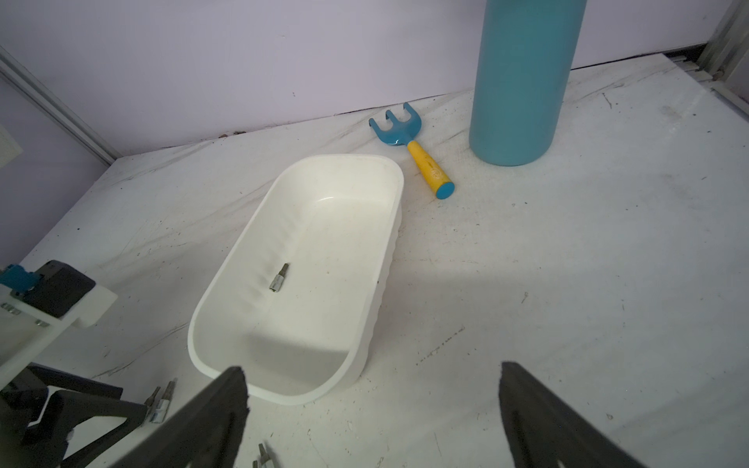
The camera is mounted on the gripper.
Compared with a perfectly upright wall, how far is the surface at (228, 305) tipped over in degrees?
3 deg

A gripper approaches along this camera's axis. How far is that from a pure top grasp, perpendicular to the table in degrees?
39 deg

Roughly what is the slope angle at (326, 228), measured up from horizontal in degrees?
0 deg

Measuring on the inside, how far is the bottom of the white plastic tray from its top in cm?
6.3 cm

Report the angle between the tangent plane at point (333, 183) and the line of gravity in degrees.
11 deg

